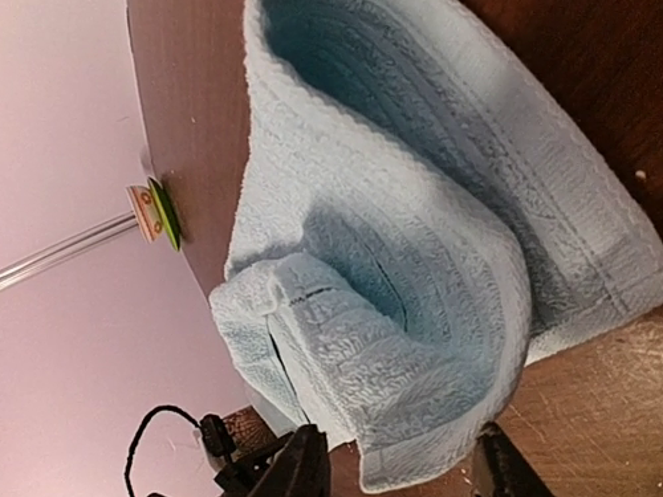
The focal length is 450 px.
depth of the towel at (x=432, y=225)	11 cm.
Tool tip up/down in camera frame to the towel	Up.
